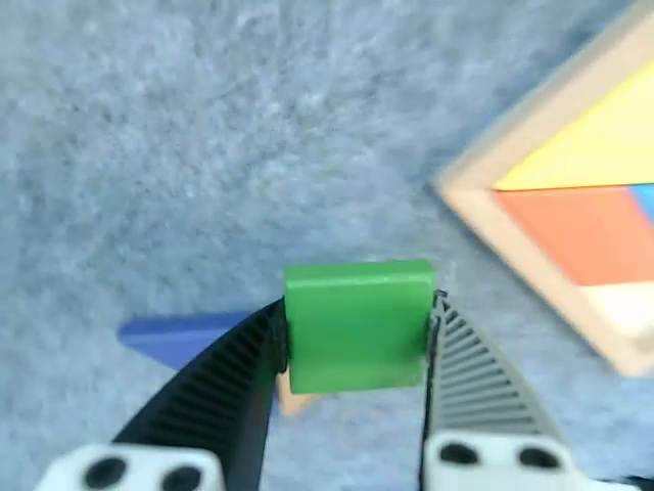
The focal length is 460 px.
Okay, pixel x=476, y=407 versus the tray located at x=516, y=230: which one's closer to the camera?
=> Pixel x=476, y=407
